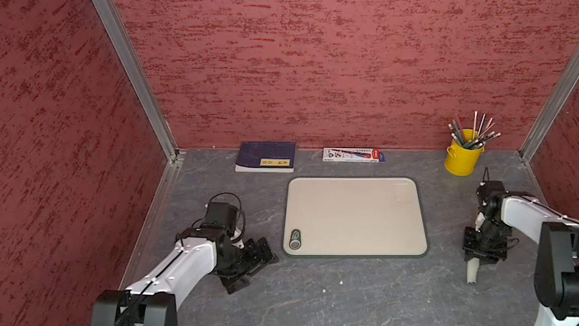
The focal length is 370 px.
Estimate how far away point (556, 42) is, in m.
0.977
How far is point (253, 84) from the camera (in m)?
1.072
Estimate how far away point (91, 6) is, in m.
0.863
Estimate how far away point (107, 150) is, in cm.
92.4
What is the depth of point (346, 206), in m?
1.083
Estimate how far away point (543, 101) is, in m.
1.117
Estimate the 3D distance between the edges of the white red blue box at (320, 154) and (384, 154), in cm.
21.1
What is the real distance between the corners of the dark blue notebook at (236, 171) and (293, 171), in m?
0.179
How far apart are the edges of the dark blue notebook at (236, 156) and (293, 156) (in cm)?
18.4
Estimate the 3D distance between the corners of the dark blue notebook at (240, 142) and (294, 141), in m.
0.179
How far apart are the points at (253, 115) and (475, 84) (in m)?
0.669
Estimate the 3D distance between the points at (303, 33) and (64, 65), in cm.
53.1
